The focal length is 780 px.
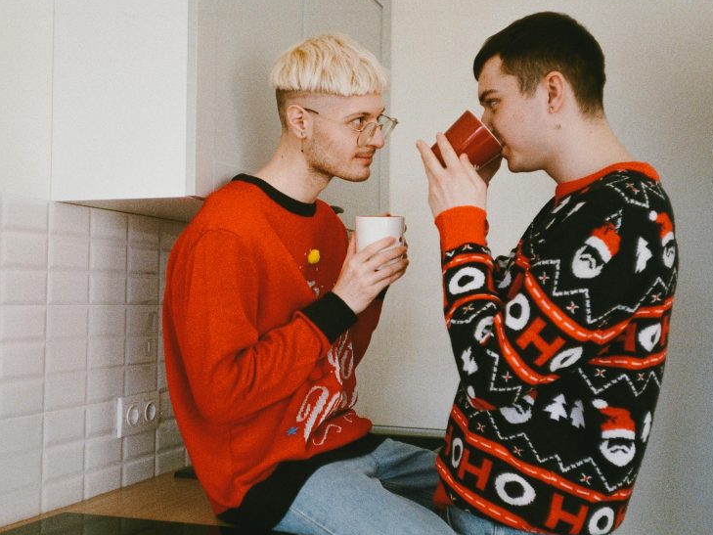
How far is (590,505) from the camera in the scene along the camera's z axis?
110 centimetres

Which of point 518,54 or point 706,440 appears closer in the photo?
point 518,54

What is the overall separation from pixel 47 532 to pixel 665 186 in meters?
1.75

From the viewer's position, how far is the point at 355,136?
4.63 feet

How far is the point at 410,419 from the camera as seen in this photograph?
2426 millimetres

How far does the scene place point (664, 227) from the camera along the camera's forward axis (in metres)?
1.06

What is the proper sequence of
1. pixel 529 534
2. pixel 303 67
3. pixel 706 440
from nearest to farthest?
pixel 529 534 < pixel 303 67 < pixel 706 440

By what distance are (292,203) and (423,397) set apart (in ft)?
3.87

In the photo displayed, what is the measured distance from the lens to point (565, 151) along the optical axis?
3.98 ft

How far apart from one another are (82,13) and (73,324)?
1.87 feet

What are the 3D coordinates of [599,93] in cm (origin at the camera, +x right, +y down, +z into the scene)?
(38, -27, 124)

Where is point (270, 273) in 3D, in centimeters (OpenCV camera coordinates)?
(-14, 1, 129)

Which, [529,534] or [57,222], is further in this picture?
[57,222]

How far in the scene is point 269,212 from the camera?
1.35m

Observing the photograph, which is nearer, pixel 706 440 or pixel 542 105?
pixel 542 105

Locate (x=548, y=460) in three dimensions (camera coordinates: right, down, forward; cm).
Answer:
(27, 27, 110)

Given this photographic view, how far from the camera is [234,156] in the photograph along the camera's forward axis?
1451 mm

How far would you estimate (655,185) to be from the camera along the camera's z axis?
42.8 inches

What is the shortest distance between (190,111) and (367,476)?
2.25 feet

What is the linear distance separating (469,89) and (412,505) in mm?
1507

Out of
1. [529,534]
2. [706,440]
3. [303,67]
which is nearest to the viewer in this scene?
[529,534]

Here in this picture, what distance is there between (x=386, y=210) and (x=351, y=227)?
42 centimetres

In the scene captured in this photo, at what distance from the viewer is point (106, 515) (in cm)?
138
